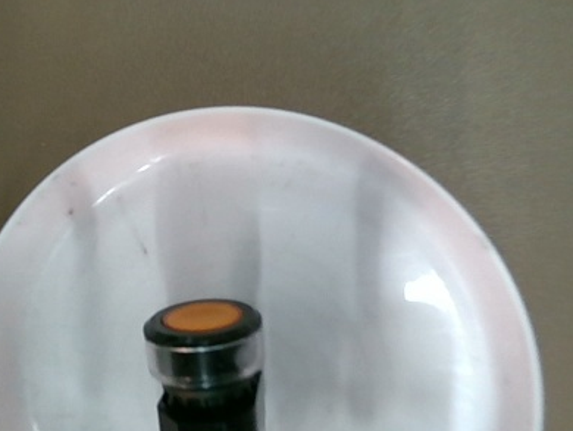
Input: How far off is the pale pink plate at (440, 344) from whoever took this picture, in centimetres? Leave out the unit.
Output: 18.2
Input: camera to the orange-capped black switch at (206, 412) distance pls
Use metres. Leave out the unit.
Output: 0.157
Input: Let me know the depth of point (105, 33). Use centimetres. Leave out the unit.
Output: 19.1
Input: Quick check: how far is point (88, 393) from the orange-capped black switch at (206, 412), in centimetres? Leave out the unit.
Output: 6.0
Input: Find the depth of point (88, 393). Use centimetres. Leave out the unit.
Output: 19.4
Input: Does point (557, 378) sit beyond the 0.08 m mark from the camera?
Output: yes
